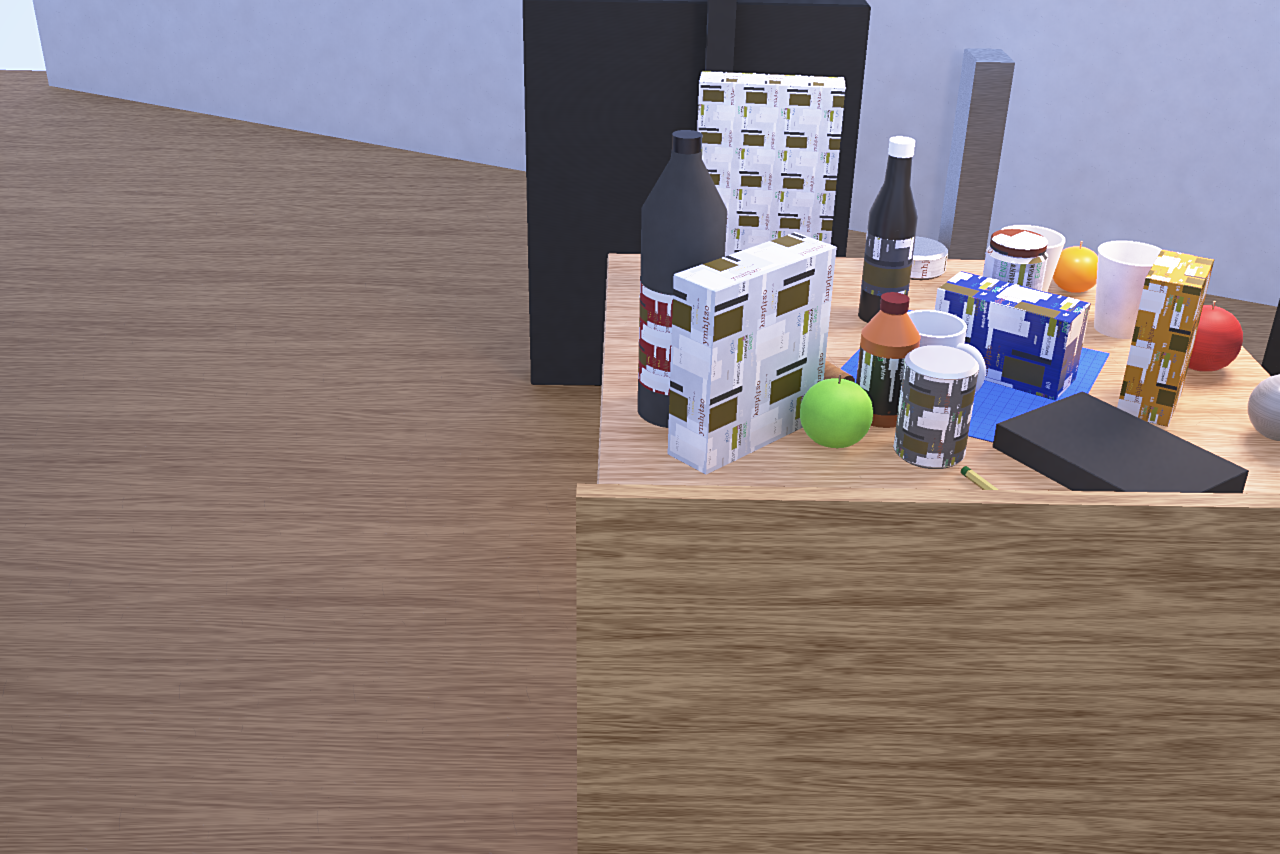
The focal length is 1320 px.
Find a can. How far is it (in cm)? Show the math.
Pixel: (935, 406)
Edge pixels: (927, 468), (944, 346)
Size in pixels = sqrt((944 - 927)^2 + (468 - 346)^2) = 123 px
Real size ≈ 12.6 cm
Distance from the camera = focal length * real size / size in pixels = 1320 * 12.6 / 123 = 135.2 cm
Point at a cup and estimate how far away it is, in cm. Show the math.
Pixel: (1121, 285)
Edge pixels: (1101, 333), (1132, 242)
Size in pixels = sqrt((1132 - 1101)^2 + (333 - 242)^2) = 96 px
Real size ≈ 12.3 cm
Distance from the camera = focal length * real size / size in pixels = 1320 * 12.3 / 96 = 169.1 cm
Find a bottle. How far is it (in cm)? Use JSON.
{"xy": [890, 232], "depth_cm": 161.2}
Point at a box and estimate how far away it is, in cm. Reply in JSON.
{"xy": [772, 152], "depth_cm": 165.9}
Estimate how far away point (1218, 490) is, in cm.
129.2
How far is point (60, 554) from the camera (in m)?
2.57
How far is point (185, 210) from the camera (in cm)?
429.5
